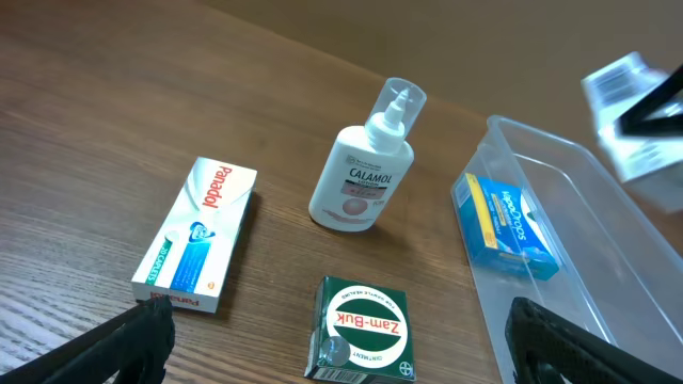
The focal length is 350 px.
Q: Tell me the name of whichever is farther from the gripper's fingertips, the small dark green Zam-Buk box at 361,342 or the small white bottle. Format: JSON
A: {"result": "small white bottle"}
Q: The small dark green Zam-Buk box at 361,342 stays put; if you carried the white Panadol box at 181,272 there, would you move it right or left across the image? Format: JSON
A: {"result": "right"}
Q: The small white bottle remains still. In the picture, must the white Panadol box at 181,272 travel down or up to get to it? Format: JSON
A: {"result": "up"}
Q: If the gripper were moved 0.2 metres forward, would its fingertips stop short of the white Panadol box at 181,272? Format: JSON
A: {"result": false}
